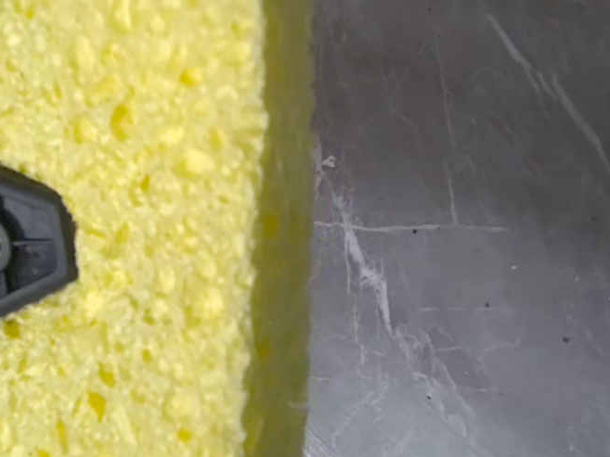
Prompt: Give the 3D distance separating point x=174, y=377 and point x=86, y=272. Use centimeters.
Response: 2.4

Prompt: Where along the depth axis is point x=333, y=223, counting from the camera (centimeters)?
Response: 31.6

Prompt: How far is point x=174, y=377 from where the picture was taken (centimeters)?
Response: 9.2

